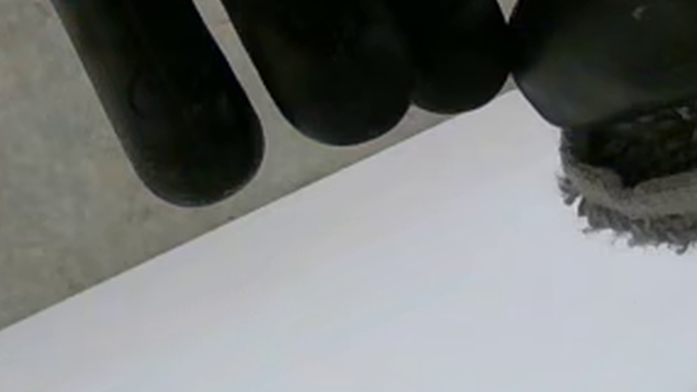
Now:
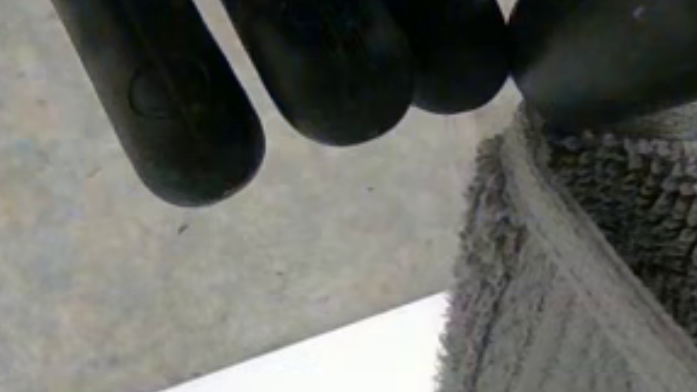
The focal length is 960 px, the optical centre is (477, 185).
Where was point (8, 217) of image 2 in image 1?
[17, 75]
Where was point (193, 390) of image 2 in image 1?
[230, 231]
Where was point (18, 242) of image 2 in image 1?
[31, 100]
